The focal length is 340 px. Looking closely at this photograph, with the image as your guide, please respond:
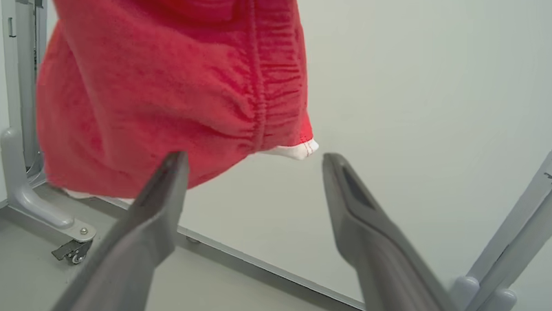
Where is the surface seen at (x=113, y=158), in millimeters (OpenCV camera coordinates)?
(-64, 1, 128)

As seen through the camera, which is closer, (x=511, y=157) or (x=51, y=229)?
(x=511, y=157)

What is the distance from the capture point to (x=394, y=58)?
54.7 cm

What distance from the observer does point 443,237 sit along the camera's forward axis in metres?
0.651

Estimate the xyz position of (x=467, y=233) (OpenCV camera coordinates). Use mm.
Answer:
(340, 138, 638)

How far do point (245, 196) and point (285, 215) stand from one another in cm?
9.1

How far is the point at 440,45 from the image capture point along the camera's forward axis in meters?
0.527

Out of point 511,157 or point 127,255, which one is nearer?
point 127,255

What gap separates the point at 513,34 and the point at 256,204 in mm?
520

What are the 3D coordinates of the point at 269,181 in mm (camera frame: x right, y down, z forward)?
(-13, 52, 684)

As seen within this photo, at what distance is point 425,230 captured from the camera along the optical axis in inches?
25.69

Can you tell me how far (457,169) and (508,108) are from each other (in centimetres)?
12.3

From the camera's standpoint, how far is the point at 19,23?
0.598 m

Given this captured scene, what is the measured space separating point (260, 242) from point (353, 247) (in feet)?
2.247

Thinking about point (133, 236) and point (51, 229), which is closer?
point (133, 236)

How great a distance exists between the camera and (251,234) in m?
0.744

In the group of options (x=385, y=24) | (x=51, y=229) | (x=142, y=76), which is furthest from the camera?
(x=51, y=229)

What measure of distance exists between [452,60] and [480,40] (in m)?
0.044

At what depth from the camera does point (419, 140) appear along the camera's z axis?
593mm

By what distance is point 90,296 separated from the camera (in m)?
0.062

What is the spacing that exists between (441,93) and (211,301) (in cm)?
60.1

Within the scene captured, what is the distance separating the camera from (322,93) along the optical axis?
0.594 m

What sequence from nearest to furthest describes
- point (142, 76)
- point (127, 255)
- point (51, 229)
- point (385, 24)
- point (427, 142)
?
1. point (127, 255)
2. point (142, 76)
3. point (385, 24)
4. point (427, 142)
5. point (51, 229)
